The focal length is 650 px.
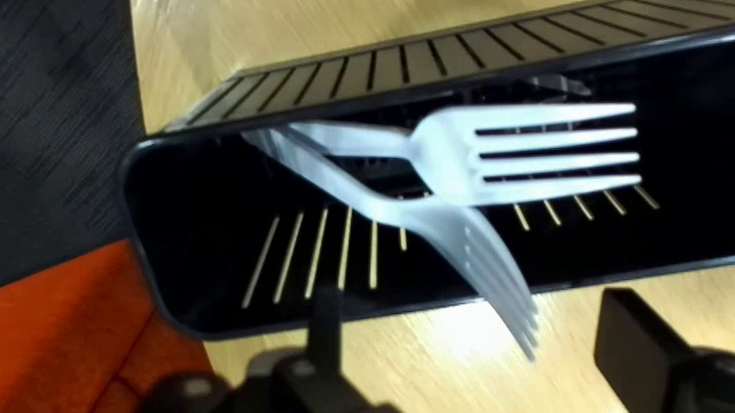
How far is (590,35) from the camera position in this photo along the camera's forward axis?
0.603 ft

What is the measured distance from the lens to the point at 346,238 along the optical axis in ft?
0.762

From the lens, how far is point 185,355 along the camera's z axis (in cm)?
68.5

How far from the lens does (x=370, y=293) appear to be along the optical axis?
19.6cm

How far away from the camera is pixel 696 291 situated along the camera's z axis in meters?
0.315

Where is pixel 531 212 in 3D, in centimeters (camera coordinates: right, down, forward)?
(5.7, 0.2, 23.0)

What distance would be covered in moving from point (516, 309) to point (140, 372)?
50.9 centimetres

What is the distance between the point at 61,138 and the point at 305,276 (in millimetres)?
757

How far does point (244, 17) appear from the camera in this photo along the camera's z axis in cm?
26.8

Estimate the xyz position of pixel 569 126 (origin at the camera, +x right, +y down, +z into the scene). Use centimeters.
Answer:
(4.9, -1.9, 16.3)

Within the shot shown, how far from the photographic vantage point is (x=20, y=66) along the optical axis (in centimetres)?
82.1

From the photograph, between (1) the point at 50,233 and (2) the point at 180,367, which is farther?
(1) the point at 50,233

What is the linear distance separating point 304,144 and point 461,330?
0.174 m

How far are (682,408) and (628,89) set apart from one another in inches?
6.29

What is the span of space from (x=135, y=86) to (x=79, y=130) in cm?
10.1

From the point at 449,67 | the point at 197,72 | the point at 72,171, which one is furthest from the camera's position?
the point at 72,171

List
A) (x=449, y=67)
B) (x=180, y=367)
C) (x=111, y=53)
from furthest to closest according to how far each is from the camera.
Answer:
1. (x=111, y=53)
2. (x=180, y=367)
3. (x=449, y=67)

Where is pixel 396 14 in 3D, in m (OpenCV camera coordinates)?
(0.011, -0.076, 0.265)

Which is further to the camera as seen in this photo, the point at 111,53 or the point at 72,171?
the point at 72,171

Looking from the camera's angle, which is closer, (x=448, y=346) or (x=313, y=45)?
(x=313, y=45)

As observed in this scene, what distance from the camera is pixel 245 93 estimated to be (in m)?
0.206

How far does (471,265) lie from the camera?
0.602 ft

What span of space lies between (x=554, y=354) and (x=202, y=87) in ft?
0.707
